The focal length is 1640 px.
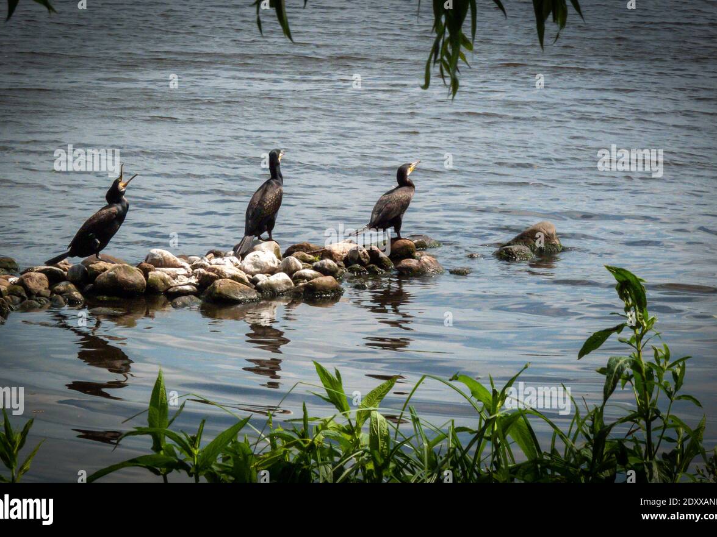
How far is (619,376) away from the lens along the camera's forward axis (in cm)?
477

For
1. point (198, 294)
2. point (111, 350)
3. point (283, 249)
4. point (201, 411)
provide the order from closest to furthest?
point (201, 411)
point (111, 350)
point (198, 294)
point (283, 249)

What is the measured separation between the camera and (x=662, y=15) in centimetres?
6269

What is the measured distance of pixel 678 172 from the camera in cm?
2894

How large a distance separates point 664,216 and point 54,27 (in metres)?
38.4

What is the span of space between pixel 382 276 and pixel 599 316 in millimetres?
3439

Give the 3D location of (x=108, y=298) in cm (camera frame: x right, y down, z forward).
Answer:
(-222, 27, 1450)

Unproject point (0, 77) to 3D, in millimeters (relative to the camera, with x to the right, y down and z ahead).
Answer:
(-9608, -5148, 43932)

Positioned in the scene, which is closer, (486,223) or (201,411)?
(201,411)

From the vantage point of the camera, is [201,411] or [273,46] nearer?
[201,411]

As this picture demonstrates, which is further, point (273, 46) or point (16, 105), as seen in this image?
point (273, 46)

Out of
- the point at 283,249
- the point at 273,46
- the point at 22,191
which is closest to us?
the point at 283,249

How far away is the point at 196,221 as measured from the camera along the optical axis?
69.0 feet

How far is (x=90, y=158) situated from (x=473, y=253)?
12.5 m

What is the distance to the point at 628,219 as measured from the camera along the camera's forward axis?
876 inches

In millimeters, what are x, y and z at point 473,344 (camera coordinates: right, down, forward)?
(838, 557, 11946)

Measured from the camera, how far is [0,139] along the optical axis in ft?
103

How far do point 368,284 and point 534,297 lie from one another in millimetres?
1813

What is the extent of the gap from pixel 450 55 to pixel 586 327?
717 centimetres

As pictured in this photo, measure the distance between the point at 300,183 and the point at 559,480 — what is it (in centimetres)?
2024

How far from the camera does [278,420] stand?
8.66 meters

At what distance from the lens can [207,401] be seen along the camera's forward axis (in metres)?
5.55

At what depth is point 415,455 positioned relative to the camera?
20.5ft
